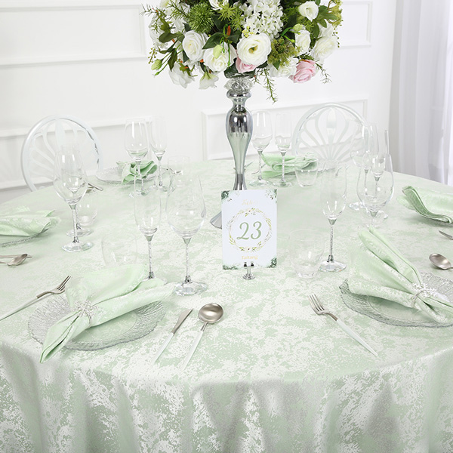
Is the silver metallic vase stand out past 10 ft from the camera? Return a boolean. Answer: false
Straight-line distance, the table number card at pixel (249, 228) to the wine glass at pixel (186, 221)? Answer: 0.4 ft
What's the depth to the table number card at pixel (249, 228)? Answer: 5.8 ft
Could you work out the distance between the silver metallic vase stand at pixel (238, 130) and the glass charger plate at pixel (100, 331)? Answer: 2.4 ft
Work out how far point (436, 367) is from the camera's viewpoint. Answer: 5.1 ft
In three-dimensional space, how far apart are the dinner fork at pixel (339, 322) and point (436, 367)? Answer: 0.7 ft
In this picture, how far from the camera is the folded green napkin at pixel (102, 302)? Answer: 5.4 ft
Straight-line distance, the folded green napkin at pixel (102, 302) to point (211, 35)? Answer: 2.3 ft
